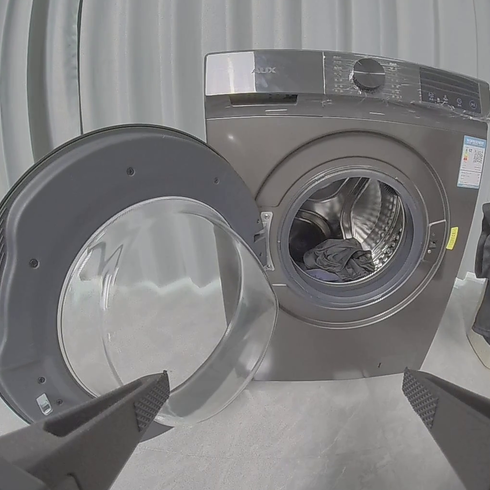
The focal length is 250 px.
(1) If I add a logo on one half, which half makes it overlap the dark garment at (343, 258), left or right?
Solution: right
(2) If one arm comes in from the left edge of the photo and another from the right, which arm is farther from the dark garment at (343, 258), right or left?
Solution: left
